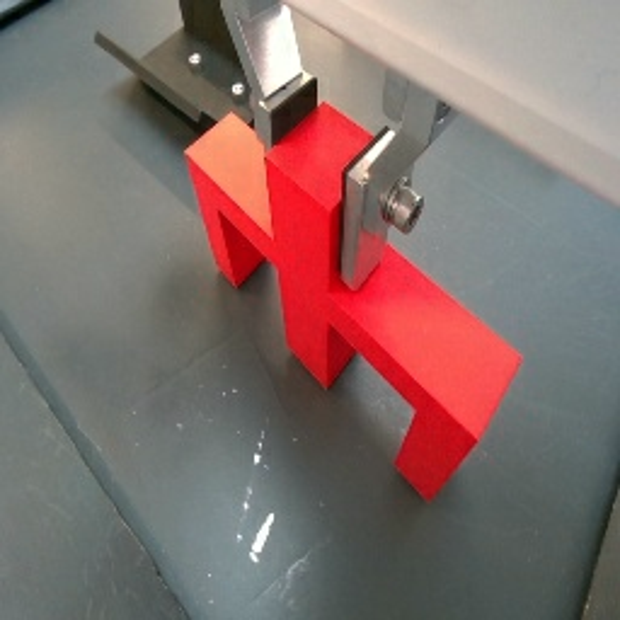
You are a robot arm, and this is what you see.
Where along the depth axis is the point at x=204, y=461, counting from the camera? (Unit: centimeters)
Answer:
Around 19.2 cm.
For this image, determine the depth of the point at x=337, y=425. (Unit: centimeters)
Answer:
Around 19.8 cm.
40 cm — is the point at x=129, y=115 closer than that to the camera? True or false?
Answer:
True.
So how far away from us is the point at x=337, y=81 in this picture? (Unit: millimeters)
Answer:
Around 316 mm.
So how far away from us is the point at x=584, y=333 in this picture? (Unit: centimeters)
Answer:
Around 21.6 cm.
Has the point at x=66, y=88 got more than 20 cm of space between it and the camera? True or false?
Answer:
True.
